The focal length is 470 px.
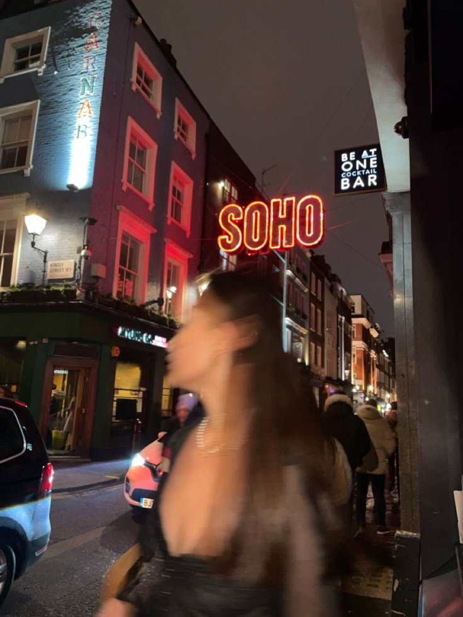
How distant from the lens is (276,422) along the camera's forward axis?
146cm

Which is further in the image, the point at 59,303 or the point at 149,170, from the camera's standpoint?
the point at 149,170

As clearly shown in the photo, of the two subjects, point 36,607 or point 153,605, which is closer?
point 153,605

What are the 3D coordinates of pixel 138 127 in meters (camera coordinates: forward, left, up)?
(16.17, 3.22, 6.25)

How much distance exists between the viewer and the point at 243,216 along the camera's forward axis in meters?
17.9

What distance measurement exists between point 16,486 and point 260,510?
365cm

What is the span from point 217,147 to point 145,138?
21.6 feet

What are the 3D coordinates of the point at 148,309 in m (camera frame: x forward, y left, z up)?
(16.06, 2.85, -0.04)

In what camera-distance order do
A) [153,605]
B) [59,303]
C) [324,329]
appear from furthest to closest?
[324,329], [59,303], [153,605]

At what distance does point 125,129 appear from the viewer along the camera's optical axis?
1548 centimetres

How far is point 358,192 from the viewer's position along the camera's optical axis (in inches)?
363

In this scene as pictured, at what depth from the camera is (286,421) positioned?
1.47m

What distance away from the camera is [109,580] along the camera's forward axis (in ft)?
5.30

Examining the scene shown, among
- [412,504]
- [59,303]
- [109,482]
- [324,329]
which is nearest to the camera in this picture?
[412,504]

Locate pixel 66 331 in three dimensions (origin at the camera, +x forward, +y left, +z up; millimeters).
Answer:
(13297, 4681, -642)

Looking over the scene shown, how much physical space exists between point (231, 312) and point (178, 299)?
17.2m

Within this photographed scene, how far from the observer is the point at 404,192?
7.04 meters

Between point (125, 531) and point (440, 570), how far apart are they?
4.62m

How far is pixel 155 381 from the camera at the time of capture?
16.8 metres

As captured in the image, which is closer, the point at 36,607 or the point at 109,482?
the point at 36,607

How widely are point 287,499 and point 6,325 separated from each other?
14409 mm

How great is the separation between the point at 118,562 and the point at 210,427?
611 mm

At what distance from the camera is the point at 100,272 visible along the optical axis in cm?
1359
